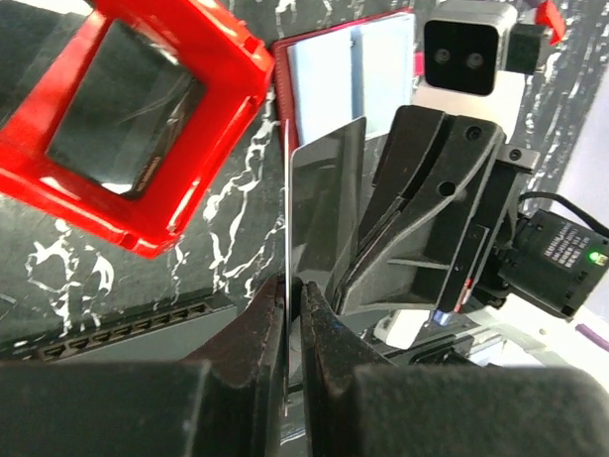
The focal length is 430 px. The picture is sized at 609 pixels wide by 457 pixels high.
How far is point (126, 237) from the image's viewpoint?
20.6 cm

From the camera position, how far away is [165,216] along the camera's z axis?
0.26 metres

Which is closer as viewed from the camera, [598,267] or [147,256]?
[147,256]

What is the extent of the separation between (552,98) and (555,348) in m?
0.47

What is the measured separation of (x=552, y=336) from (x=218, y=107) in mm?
304

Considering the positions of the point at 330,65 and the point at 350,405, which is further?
the point at 330,65

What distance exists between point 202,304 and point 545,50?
280 mm

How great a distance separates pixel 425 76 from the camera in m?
0.25

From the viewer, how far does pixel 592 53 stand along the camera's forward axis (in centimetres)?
69.9

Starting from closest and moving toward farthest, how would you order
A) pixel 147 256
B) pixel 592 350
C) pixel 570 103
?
pixel 147 256, pixel 592 350, pixel 570 103

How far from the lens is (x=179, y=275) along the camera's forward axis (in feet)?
1.07

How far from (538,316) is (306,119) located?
0.784 ft

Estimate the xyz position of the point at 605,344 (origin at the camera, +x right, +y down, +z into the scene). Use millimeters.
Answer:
(234, 90, 330)

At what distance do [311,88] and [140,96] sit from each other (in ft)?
0.43

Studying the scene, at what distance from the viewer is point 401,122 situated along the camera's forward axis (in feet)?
0.77

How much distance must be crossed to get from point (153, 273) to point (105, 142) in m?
0.10

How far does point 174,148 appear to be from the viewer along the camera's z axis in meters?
0.28

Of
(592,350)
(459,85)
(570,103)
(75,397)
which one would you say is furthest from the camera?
(570,103)

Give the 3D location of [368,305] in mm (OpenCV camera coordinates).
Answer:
(29, 35, 193)

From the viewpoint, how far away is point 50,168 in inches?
9.05

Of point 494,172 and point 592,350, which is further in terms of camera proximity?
point 592,350

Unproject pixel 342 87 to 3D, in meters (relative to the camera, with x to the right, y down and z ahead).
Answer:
(0.031, -0.116, 0.355)

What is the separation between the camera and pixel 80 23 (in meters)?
0.23
